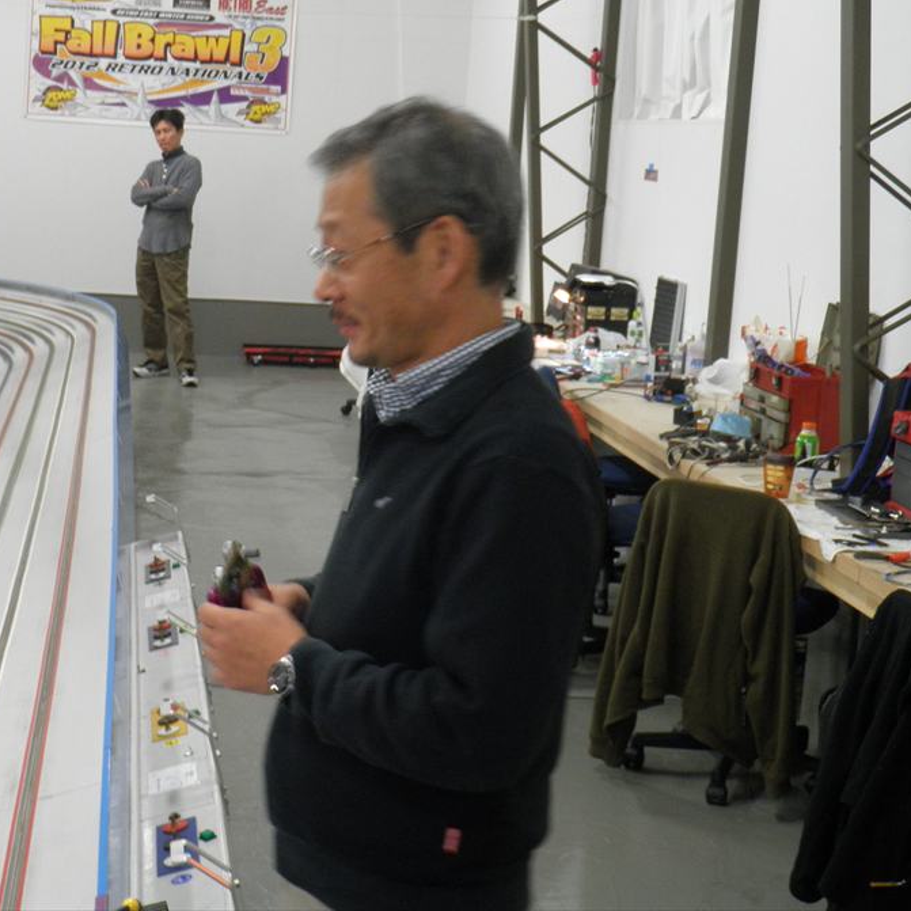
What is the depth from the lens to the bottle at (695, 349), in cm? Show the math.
Edges: (699, 326), (695, 373)
Actual size across the view: about 19.6 cm
Apparent size = sqrt((699 - 695)^2 + (373 - 326)^2) = 47 px
Focal length: about 1970 px
Distance = focal length * actual size / apparent size = 1970 * 19.6 / 47 = 821.5 cm
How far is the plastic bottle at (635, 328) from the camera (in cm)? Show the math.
Edges: (639, 302), (638, 348)
Actual size across the view: about 20.3 cm
Apparent size = sqrt((639 - 638)^2 + (348 - 302)^2) = 46 px
Distance = focal length * actual size / apparent size = 1970 * 20.3 / 46 = 869.4 cm
